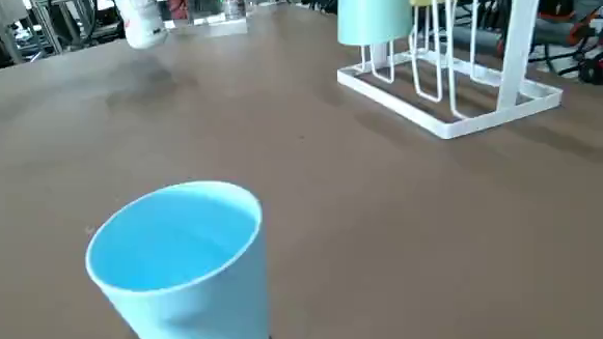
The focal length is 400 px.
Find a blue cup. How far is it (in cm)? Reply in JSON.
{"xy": [177, 260], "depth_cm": 21.7}
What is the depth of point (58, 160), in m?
0.48
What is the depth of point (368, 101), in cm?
47.6
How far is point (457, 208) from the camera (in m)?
0.29
